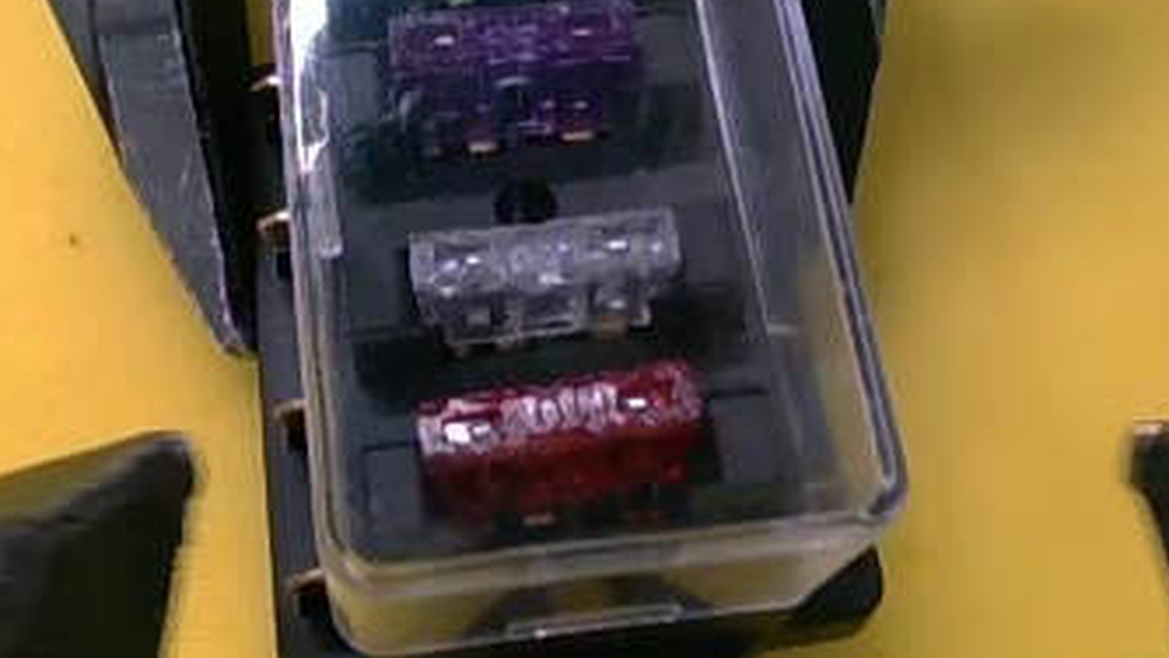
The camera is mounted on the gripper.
[INFO] depth of the red fuse at (554, 439): 10.3 cm
[INFO] the red fuse at (554, 439) longest dimension: 2.1 cm
